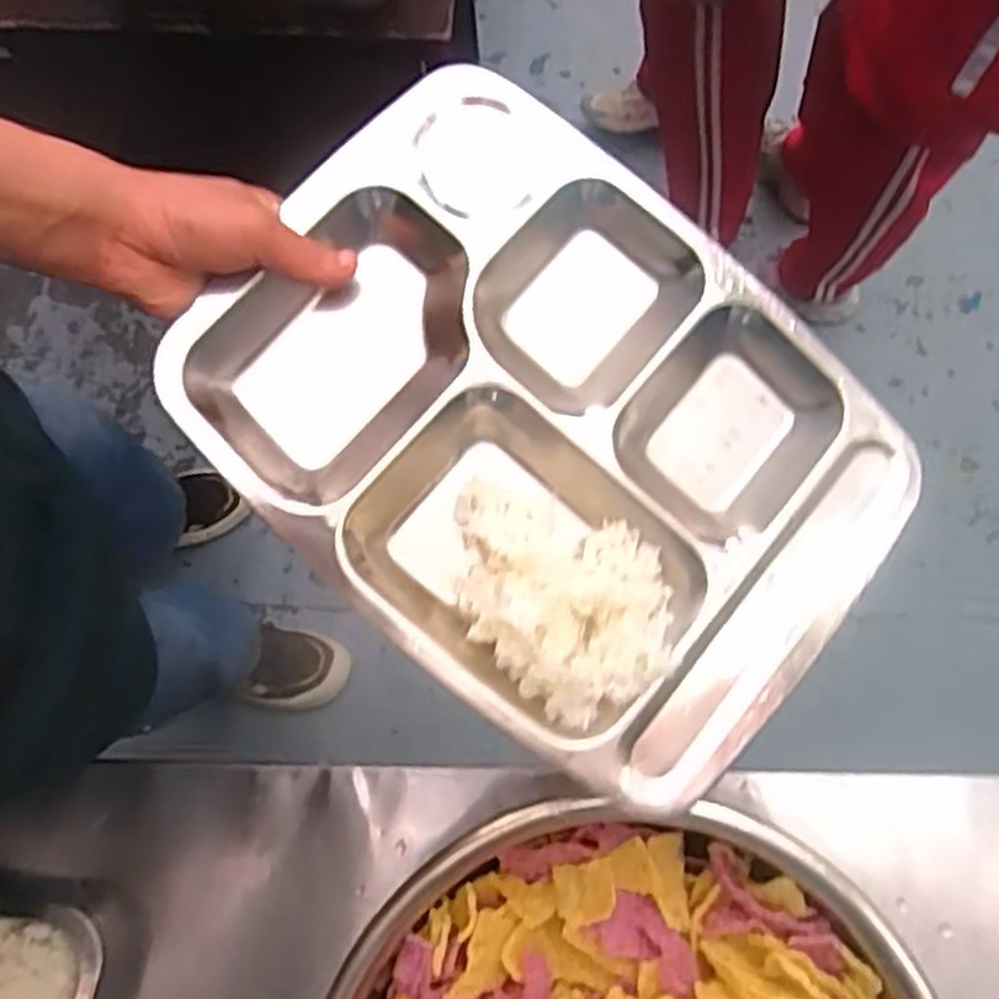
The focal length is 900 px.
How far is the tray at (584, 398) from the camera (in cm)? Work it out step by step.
Endpoints: (281, 205), (810, 667)
Actual span ≈ 37.0 cm
Apparent span = √((810 - 281)² + (667 - 205)²) = 702 px
Distance from the camera = focal length × actual span / apparent span = 900 × 37.0 / 702 = 47.4 cm
